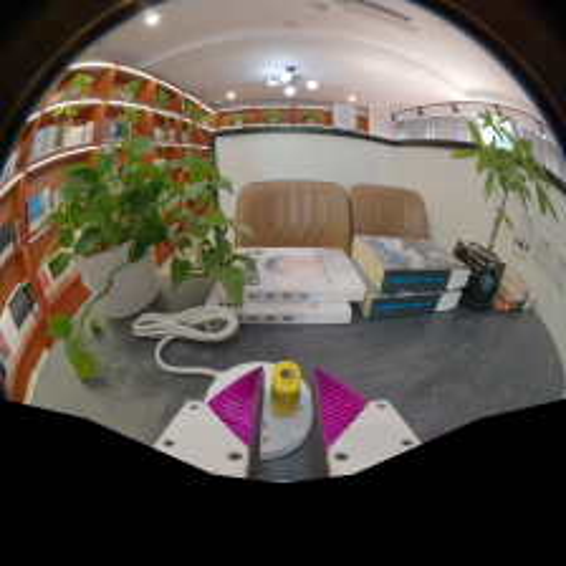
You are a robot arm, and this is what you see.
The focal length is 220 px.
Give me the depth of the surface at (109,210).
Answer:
Somewhere near 199 millimetres.
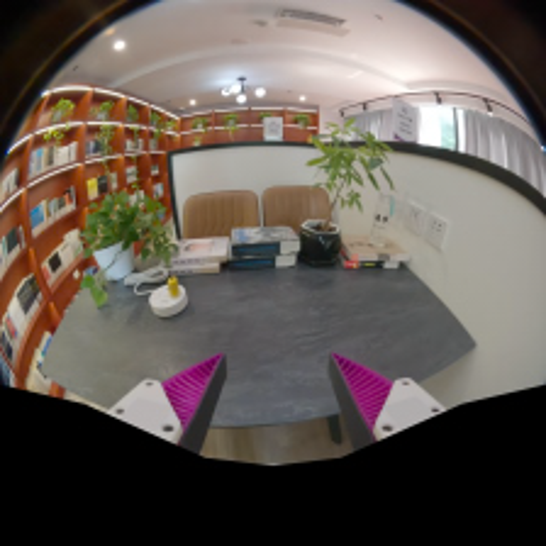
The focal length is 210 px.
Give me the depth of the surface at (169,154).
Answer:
Somewhere near 1324 millimetres.
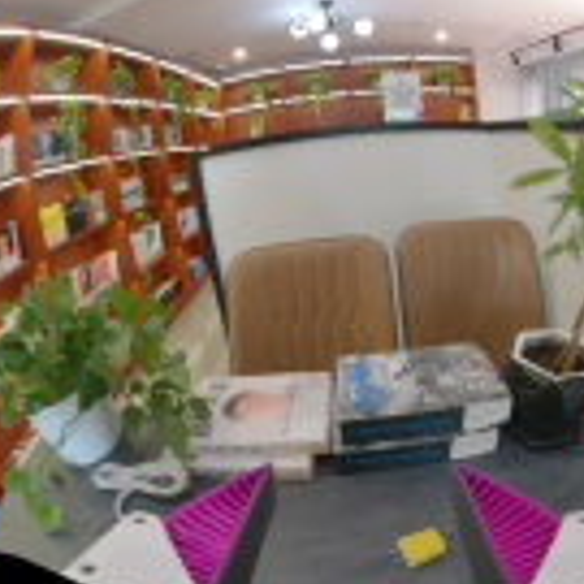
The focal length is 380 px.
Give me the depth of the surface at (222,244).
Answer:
Somewhere near 1516 millimetres.
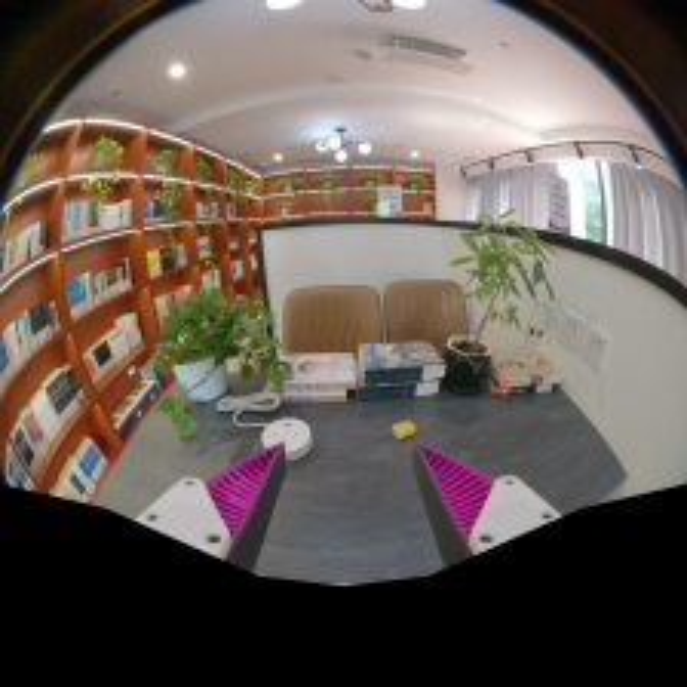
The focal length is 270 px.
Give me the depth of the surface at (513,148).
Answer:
Somewhere near 2087 millimetres.
